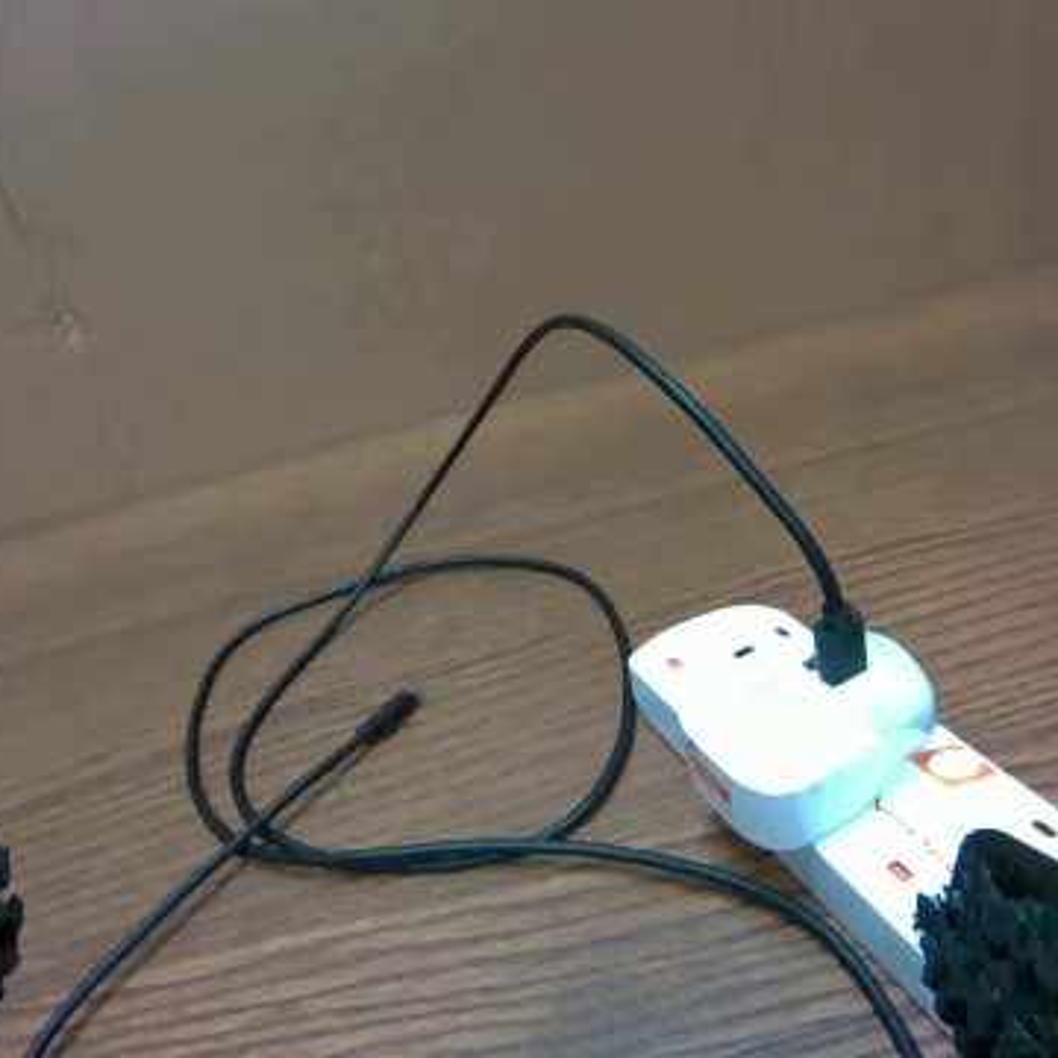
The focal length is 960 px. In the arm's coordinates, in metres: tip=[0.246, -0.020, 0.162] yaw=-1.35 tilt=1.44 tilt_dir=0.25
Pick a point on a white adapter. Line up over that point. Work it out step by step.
White adapter: pixel (786, 715)
Spot straight below the gripper: below the image
Gap right in the image ~ 0.058 m
Gap up in the image ~ 0.139 m
Image right, in the arm's axes = (cos(yaw), sin(yaw)) = (cos(-1.35), sin(-1.35)) = (0.219, -0.976)
Image up, in the arm's axes = (-sin(yaw), cos(yaw)) = (0.976, 0.219)
Move = gap right * image right + gap up * image up = 0.058 * (0.219, -0.976) + 0.139 * (0.976, 0.219) = (0.148, -0.026) m
Goal = tip + move = (0.246, -0.020) + (0.148, -0.026) = (0.394, -0.046) m
Distance to move = sqrt(0.148**2 + (-0.026)**2) = 0.150 m
Lined up before the move (within 0.02 m)? 0.150 >= 0.02, so no
